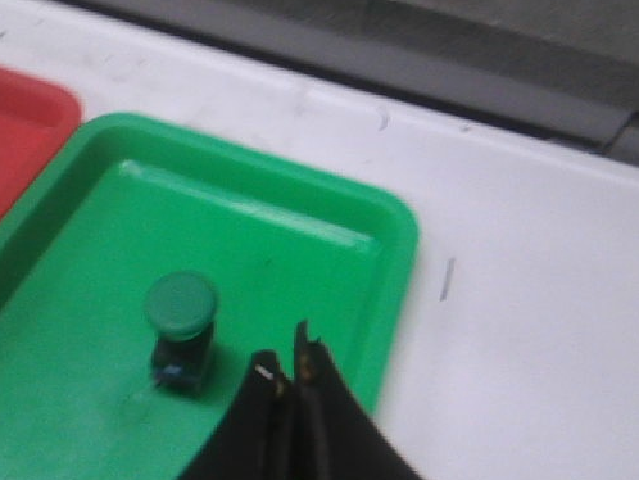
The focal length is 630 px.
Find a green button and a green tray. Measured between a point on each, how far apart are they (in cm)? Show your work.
Green button: at (182, 300), depth: about 32.8 cm
Green tray: at (25, 431), depth: about 35.2 cm
Difference in the image plane: about 11.7 cm
Depth difference = 35.2 - 32.8 = 2.4 cm
Distance = sqrt(difference in the image plane^2 + depth difference^2) = sqrt(11.7^2 + 2.4^2) = 11.9 cm
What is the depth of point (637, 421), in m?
0.390
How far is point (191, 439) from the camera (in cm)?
35.9
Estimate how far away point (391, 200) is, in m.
0.445
